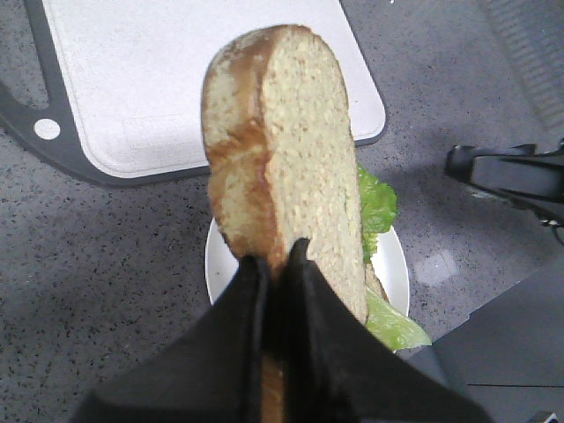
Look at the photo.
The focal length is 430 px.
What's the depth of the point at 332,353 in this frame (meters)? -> Roughly 0.073m.
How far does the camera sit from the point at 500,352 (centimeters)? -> Its depth is about 120.3cm.
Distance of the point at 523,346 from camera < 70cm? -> No
